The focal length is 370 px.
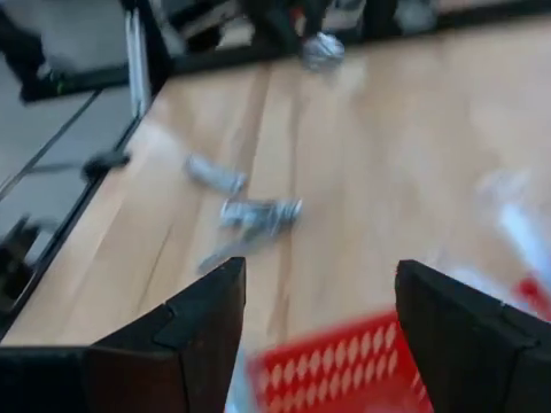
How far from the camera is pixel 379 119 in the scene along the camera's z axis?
0.42 meters

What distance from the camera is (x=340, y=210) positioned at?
32.6 cm

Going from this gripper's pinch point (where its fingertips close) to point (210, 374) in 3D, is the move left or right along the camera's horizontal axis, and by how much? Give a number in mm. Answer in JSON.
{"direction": "left", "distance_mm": 25}

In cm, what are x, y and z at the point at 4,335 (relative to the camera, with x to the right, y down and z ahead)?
(-21.7, 10.3, 30.0)

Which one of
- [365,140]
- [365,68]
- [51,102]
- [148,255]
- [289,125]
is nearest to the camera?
[148,255]

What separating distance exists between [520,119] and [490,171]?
9.1cm

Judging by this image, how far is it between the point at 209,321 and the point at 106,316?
26.1 cm

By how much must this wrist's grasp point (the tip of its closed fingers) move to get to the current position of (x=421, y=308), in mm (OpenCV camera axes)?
(22, 5, -22)

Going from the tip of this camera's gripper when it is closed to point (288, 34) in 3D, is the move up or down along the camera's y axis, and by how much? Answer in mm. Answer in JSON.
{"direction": "up", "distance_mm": 145}

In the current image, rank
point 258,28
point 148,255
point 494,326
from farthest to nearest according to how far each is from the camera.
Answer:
point 148,255, point 258,28, point 494,326

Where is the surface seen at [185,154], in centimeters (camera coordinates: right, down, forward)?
(-10.6, -6.2, 44.6)

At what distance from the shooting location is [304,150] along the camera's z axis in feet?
1.32

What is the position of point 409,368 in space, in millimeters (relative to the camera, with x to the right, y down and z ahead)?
(75, 91, 206)

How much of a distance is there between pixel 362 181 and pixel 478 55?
11.32 inches

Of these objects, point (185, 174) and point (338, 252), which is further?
point (185, 174)

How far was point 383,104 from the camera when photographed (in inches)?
17.31

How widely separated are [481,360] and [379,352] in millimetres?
147

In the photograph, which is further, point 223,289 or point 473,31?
point 473,31

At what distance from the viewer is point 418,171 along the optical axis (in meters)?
0.34

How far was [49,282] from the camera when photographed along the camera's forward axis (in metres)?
0.33

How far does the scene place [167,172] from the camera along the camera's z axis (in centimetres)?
42.6

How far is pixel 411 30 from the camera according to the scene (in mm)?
555

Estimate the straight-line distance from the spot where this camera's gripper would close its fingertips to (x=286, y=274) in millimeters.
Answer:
182

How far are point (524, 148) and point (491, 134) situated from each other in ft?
0.11

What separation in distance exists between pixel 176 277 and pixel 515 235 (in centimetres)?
24.2

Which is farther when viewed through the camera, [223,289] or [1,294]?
[1,294]

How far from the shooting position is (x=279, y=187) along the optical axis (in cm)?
36.6
